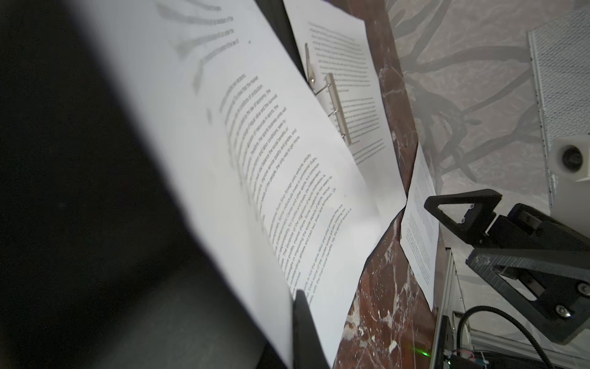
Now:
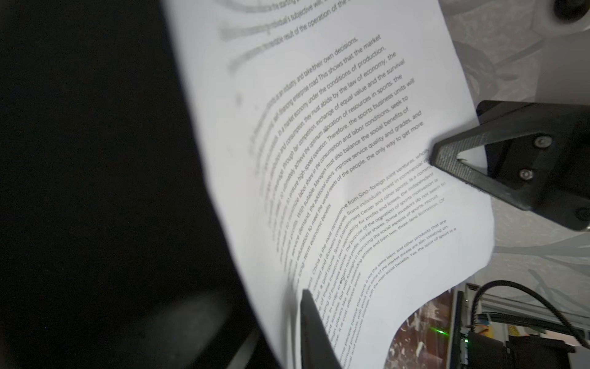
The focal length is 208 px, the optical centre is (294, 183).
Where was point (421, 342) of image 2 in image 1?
[395, 342]
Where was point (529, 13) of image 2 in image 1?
[483, 75]
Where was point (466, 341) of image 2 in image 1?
[449, 363]
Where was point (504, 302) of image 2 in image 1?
[497, 339]
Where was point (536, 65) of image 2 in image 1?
[494, 114]
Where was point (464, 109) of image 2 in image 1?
moved
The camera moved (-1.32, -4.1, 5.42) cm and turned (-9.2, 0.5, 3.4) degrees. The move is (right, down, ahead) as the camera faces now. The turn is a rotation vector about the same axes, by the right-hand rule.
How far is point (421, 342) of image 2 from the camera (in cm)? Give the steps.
Same point in image 1: (395, 342)
Lens distortion: small, but non-square pixels can throw off triangulation
Depth ≈ 26.3 cm
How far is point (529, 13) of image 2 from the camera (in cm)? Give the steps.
Same point in image 1: (483, 75)
Lens distortion: small, but non-square pixels can throw off triangulation
Depth ≈ 35.9 cm
